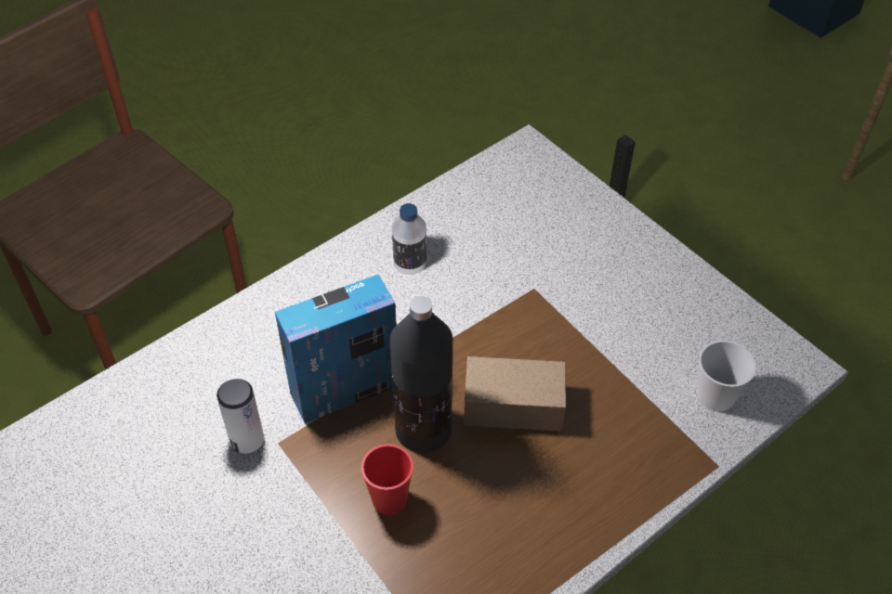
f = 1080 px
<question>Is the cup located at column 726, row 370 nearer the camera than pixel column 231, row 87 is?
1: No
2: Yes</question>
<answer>2</answer>
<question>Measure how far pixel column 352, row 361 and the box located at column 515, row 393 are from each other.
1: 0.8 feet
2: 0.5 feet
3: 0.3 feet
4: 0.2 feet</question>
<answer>1</answer>
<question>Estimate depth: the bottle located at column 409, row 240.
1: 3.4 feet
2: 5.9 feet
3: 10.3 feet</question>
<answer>2</answer>
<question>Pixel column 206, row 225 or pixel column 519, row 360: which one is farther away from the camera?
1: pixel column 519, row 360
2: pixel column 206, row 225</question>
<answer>2</answer>
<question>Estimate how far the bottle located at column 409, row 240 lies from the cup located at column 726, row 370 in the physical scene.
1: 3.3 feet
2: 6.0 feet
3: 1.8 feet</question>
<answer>3</answer>
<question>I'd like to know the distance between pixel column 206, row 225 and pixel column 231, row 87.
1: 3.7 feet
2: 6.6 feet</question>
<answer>1</answer>
